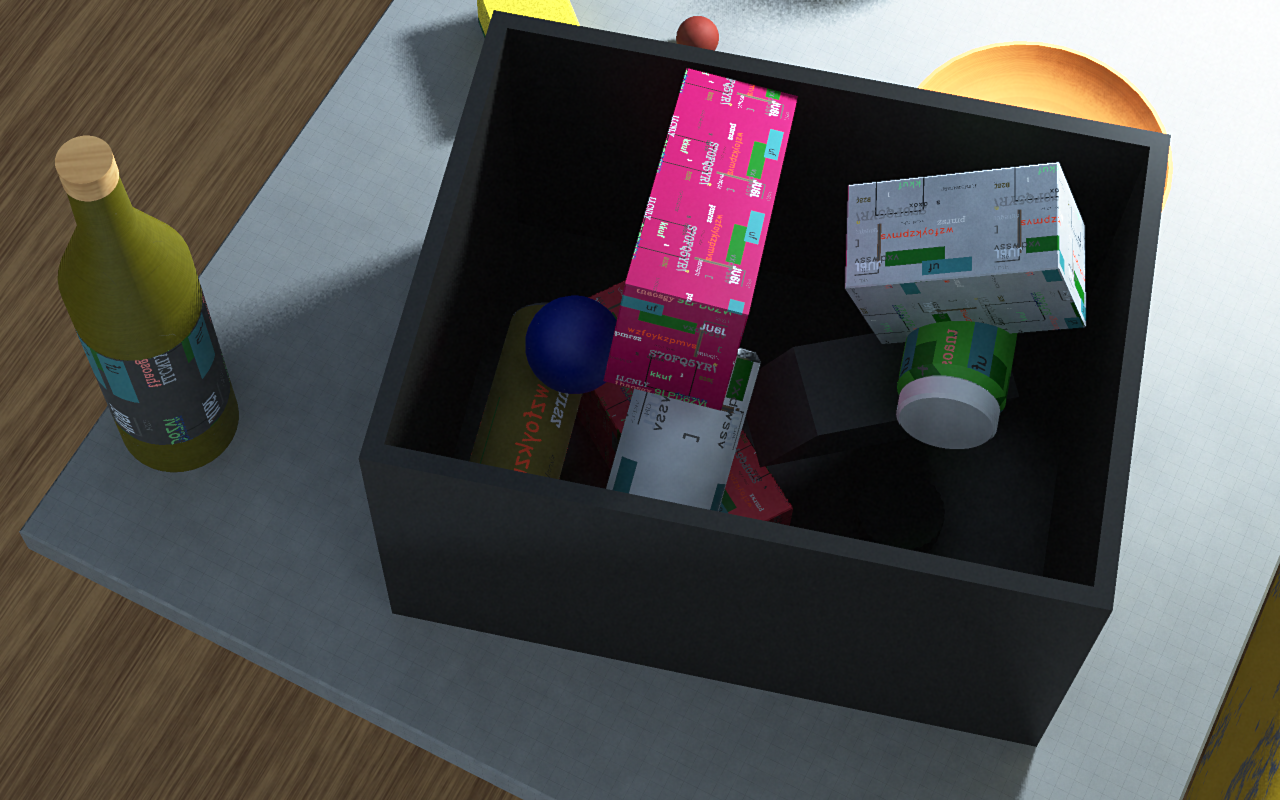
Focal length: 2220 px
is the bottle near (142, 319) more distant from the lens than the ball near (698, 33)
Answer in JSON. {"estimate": false}
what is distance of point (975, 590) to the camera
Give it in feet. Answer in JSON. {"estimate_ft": 4}
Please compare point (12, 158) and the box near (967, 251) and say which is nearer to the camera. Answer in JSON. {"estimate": "box near (967, 251)"}
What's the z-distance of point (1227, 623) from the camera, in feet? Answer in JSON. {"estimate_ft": 5}
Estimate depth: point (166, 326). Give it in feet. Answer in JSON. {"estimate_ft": 4}
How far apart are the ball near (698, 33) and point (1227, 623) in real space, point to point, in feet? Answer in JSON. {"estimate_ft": 2}
